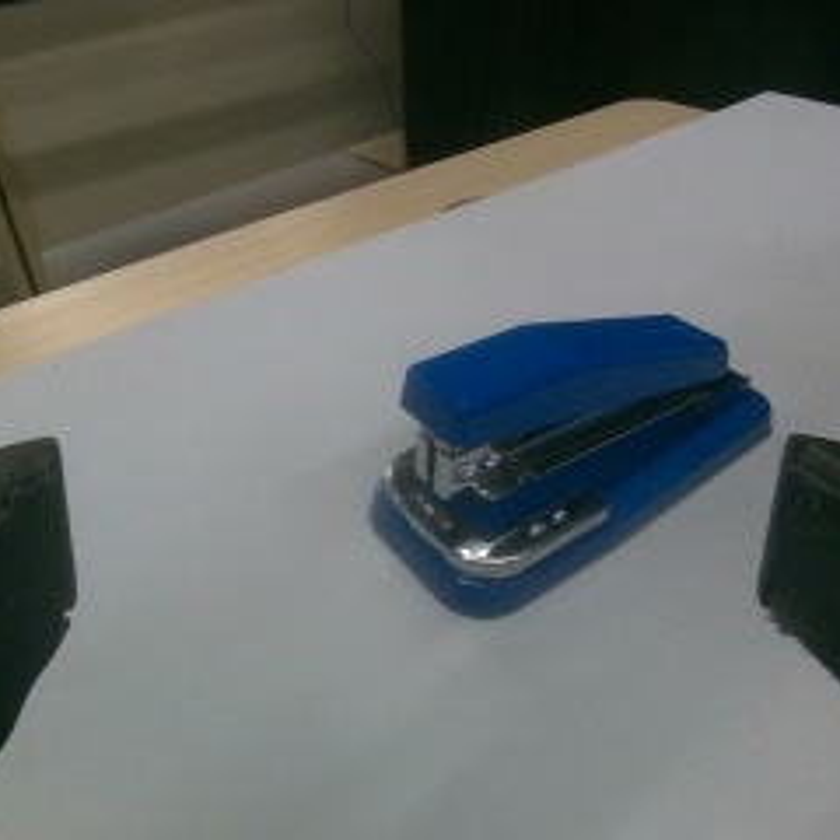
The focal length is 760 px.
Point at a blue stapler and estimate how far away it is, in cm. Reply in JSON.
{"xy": [586, 414], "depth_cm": 20.5}
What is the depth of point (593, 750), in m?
0.170
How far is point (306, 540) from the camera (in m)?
0.226
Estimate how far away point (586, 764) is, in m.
0.167
